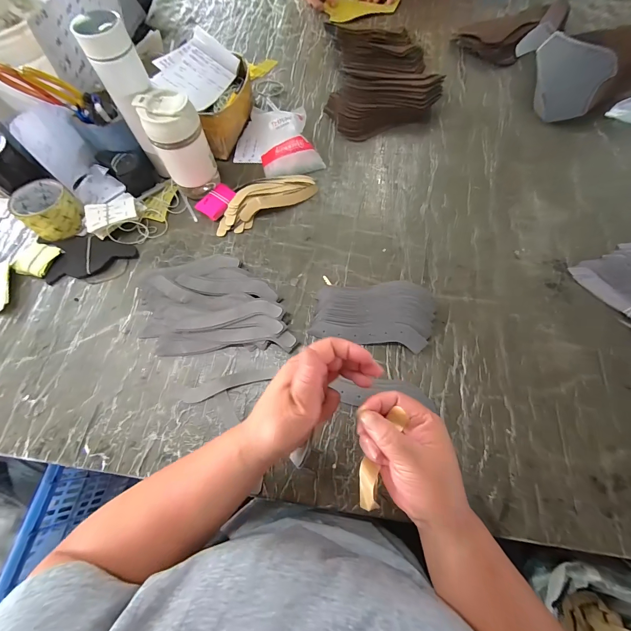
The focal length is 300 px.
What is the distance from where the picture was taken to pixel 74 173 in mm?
557

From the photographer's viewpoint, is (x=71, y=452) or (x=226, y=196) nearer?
(x=71, y=452)

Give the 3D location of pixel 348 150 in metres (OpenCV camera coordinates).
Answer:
(0.068, -0.335, 0.613)

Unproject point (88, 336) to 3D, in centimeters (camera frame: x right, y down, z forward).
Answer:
(-35.0, 3.3, 46.6)

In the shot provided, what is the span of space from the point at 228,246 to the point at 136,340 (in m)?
0.209

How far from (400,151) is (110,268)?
582 mm

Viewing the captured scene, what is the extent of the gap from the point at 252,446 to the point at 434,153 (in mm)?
623

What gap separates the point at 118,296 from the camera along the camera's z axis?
49.1cm

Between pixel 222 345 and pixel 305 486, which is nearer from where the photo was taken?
pixel 305 486

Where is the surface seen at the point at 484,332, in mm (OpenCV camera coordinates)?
(249, 25, 446)

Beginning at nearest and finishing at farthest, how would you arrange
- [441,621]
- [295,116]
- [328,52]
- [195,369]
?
[441,621], [195,369], [295,116], [328,52]

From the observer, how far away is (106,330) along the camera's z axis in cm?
46.9

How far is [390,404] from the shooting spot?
0.896 ft

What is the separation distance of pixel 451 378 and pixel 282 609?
1.054ft

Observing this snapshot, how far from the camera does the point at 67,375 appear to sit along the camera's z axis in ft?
1.458

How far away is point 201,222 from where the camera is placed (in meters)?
0.546

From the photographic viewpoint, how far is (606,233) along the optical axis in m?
0.497

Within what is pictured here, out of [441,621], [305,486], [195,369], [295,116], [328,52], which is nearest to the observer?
[441,621]

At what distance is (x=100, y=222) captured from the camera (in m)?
0.510

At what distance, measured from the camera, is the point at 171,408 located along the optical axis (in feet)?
1.374

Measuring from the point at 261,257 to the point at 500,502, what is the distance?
0.472 m

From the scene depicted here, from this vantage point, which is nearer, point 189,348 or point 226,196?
point 189,348

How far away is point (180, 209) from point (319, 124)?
341 mm
